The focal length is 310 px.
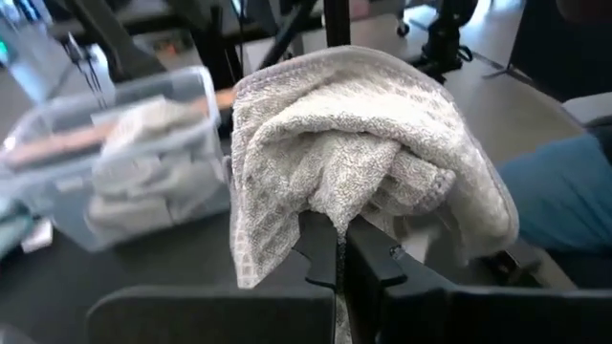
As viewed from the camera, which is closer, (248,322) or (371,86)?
(248,322)

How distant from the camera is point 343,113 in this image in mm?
100

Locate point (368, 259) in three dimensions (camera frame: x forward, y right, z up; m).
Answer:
(0.071, 0.014, -0.019)

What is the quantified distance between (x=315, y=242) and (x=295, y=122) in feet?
0.139

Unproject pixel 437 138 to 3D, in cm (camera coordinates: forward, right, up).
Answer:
(9.7, 4.1, 1.2)

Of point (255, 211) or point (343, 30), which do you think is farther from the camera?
point (343, 30)

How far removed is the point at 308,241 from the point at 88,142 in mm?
400

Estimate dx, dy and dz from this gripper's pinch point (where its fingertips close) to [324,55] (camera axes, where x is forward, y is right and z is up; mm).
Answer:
(9, -4, 65)

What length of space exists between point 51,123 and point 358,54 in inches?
18.37

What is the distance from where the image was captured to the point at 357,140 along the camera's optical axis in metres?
0.101

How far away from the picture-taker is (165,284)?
37.1 cm

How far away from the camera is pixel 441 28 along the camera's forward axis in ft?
1.901

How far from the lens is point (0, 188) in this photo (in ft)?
1.036

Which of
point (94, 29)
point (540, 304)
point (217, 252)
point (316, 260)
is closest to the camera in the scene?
point (540, 304)

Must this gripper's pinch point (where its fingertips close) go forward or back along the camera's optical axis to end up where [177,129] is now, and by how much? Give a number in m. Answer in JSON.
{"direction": "forward", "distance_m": 0.252}

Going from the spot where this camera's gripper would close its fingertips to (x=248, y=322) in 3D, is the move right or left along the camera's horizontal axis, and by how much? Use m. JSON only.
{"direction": "left", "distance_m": 0.017}

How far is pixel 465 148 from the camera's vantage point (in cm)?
10.0

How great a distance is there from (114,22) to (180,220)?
0.333m

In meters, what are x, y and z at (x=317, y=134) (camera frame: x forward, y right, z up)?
(0.107, 0.003, 0.014)

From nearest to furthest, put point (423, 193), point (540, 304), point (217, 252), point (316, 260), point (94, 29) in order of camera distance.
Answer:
point (540, 304) < point (316, 260) < point (423, 193) < point (217, 252) < point (94, 29)

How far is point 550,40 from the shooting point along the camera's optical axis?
1620mm

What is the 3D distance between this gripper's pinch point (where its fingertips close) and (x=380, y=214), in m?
0.016

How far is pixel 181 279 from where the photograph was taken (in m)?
0.372

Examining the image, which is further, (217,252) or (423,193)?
(217,252)

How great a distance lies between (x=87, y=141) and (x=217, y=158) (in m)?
0.156

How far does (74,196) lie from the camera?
357 millimetres

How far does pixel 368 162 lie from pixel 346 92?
0.033 m
